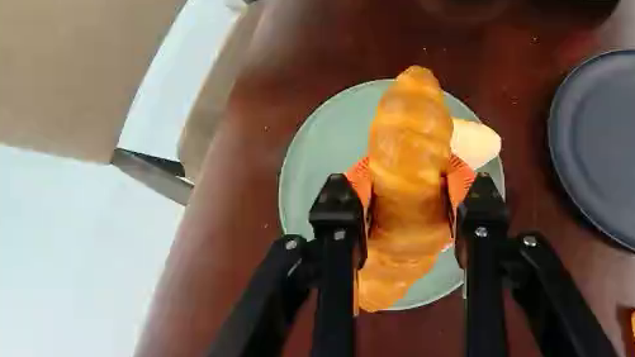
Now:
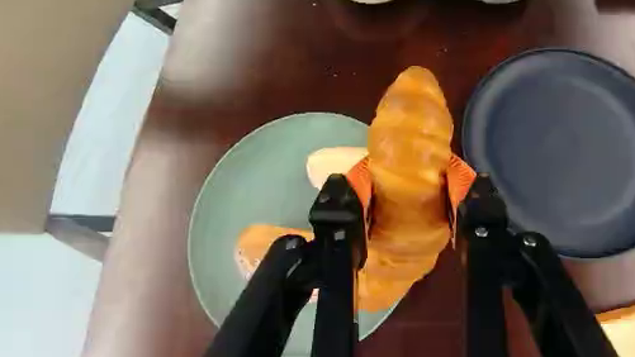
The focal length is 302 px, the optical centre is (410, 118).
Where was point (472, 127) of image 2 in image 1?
[559, 117]
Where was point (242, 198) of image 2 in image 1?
[329, 152]
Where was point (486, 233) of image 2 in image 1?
on the gripper
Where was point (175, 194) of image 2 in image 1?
[264, 140]
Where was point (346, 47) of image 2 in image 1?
[437, 24]
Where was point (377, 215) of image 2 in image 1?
moved
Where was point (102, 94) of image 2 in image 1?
hidden
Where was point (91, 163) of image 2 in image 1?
[138, 113]
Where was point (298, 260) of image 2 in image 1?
on the gripper
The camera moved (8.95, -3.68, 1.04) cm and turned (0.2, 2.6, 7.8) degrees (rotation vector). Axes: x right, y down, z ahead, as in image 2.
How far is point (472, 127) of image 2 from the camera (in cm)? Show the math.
Same point in image 1: (559, 117)
Lens distortion: small
Corrected for the turn = (559, 117) rotated by (-0.2, -2.6, -7.8) degrees = (541, 99)
Shift in x = 541 − 472 = 69 px
Pixels from centre = 541 − 410 = 131 px
Depth = (focal length × move right − pixels from centre × move ahead) ÷ shift = (302 × 8.95 − 131 × 1.04) ÷ 69 = (2702.9 − 136.24) ÷ 69 = 2566.66 ÷ 69 = 37.2 cm
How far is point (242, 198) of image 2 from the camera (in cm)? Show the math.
Same point in image 1: (329, 152)
Lens distortion: small
Corrected for the turn = (329, 152) rotated by (-0.2, -2.6, -7.8) degrees = (320, 165)
Shift in x = 320 − 242 = 78 px
Pixels from centre = 320 − 410 = -90 px
Depth = (focal length × move right − pixels from centre × move ahead) ÷ shift = (302 × 8.95 − (-90) × 1.04) ÷ 78 = (2702.9 − (-93.6)) ÷ 78 = 2796.5 ÷ 78 = 35.9 cm
